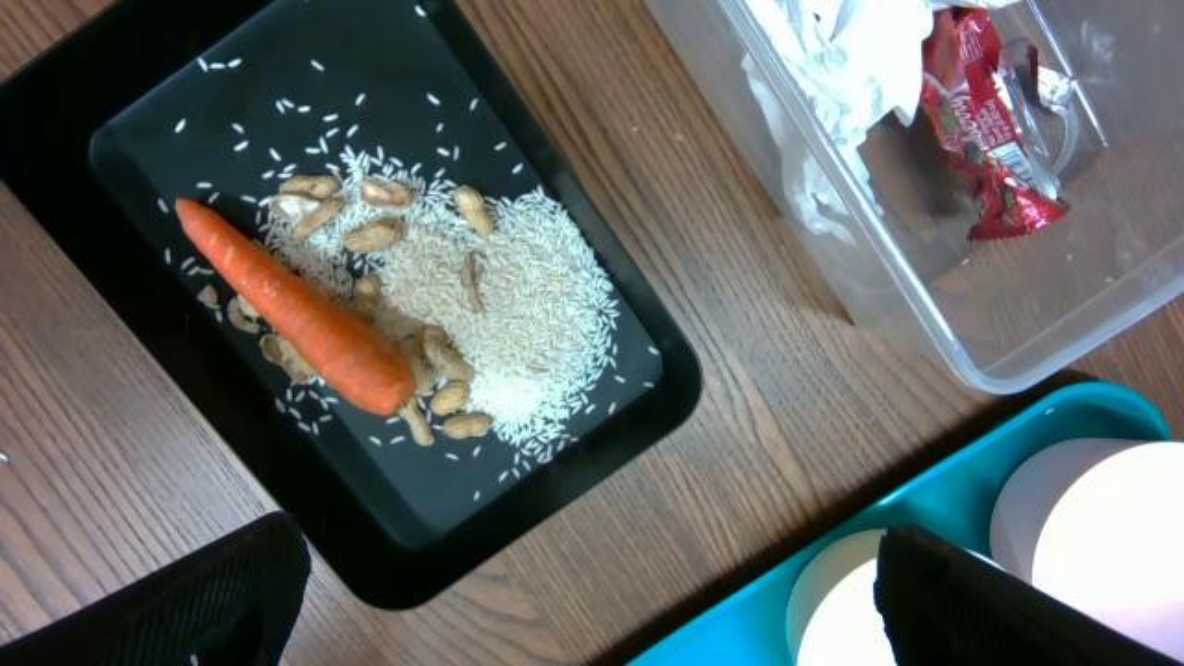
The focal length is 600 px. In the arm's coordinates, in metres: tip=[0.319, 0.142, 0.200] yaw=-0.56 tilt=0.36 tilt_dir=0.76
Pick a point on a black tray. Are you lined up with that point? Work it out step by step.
Black tray: at (396, 548)
Spot straight below the gripper: (553, 359)
Error right in the picture ≈ -0.078 m
Error up in the picture ≈ -0.097 m
Picture right, in the arm's axes = (cos(yaw), sin(yaw)) = (cos(-0.56), sin(-0.56)) = (0.847, -0.531)
Picture up, in the arm's axes = (-sin(yaw), cos(yaw)) = (0.531, 0.847)
Move = error right * picture right + error up * picture up = -0.078 * (0.847, -0.531) + (-0.097) * (0.531, 0.847) = (-0.118, -0.041) m
Target = tip + move = (0.319, 0.142) + (-0.118, -0.041) = (0.201, 0.101) m
Distance to move = sqrt((-0.118)^2 + (-0.041)^2) = 0.125 m
Lined up (within 0.02 m)? 0.125 >= 0.02, so no
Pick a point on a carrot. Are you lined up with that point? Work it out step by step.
Carrot: at (359, 363)
Spot straight below the gripper: (553, 359)
Error right in the picture ≈ -0.084 m
Error up in the picture ≈ 0.003 m
Picture right, in the arm's axes = (cos(yaw), sin(yaw)) = (cos(-0.56), sin(-0.56)) = (0.847, -0.531)
Picture up, in the arm's axes = (-sin(yaw), cos(yaw)) = (0.531, 0.847)
Move = error right * picture right + error up * picture up = -0.084 * (0.847, -0.531) + 0.003 * (0.531, 0.847) = (-0.070, 0.047) m
Target = tip + move = (0.319, 0.142) + (-0.070, 0.047) = (0.249, 0.189) m
Distance to move = sqrt((-0.070)^2 + 0.047^2) = 0.084 m
Lined up (within 0.02 m)? 0.084 >= 0.02, so no
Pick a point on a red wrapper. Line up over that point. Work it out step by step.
Red wrapper: at (964, 104)
Spot straight below the gripper: (553, 359)
Error right in the picture ≈ 0.174 m
Error up in the picture ≈ 0.117 m
Picture right, in the arm's axes = (cos(yaw), sin(yaw)) = (cos(-0.56), sin(-0.56)) = (0.847, -0.531)
Picture up, in the arm's axes = (-sin(yaw), cos(yaw)) = (0.531, 0.847)
Move = error right * picture right + error up * picture up = 0.174 * (0.847, -0.531) + 0.117 * (0.531, 0.847) = (0.210, 0.007) m
Target = tip + move = (0.319, 0.142) + (0.210, 0.007) = (0.529, 0.149) m
Distance to move = sqrt(0.210^2 + 0.007^2) = 0.210 m
Lined up to begin with (within 0.02 m)? 0.210 >= 0.02, so no
